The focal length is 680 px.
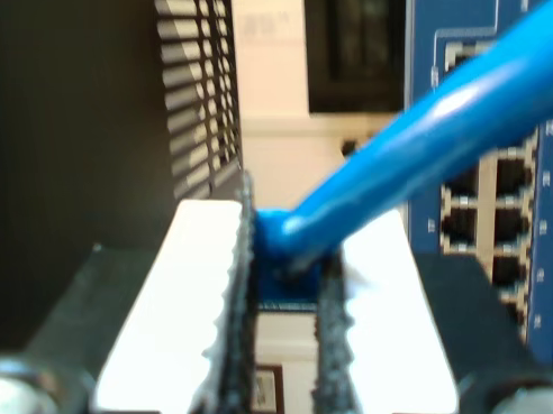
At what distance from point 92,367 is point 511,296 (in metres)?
0.166

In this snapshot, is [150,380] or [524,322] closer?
[150,380]

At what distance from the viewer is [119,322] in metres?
0.080

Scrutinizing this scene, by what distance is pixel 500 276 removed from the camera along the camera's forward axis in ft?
0.687

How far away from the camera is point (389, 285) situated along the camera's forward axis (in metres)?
0.087

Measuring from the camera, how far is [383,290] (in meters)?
0.086

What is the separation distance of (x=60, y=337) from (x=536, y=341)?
0.172m

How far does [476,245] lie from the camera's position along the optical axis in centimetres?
20.8

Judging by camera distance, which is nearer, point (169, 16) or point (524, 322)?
point (524, 322)

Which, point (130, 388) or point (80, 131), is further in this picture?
point (80, 131)

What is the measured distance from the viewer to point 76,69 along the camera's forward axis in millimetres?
327

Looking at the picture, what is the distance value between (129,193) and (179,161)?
73 mm

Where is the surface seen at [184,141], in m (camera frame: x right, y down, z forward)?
(-0.060, -0.043, 0.458)

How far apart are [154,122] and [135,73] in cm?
3.5

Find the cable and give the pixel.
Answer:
(478, 91)

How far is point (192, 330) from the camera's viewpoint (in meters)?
0.078

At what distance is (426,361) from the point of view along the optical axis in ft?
0.237

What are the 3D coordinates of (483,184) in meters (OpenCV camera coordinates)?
(0.062, -0.007, 0.202)
